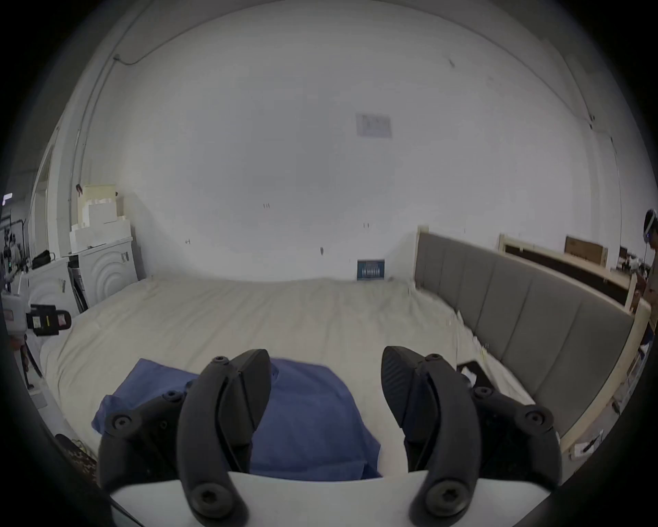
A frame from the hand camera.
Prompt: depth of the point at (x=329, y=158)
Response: Approximately 1065 mm.

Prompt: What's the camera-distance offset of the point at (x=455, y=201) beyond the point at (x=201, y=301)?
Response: Approximately 275 mm.

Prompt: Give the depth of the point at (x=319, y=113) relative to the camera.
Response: Approximately 982 mm.

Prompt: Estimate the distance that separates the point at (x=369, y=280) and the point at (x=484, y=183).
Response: Approximately 1146 mm.

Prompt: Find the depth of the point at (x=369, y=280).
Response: Approximately 1169 mm.

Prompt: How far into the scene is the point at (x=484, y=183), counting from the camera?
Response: Approximately 1067 mm.

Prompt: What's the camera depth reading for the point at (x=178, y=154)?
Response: Approximately 1013 mm.

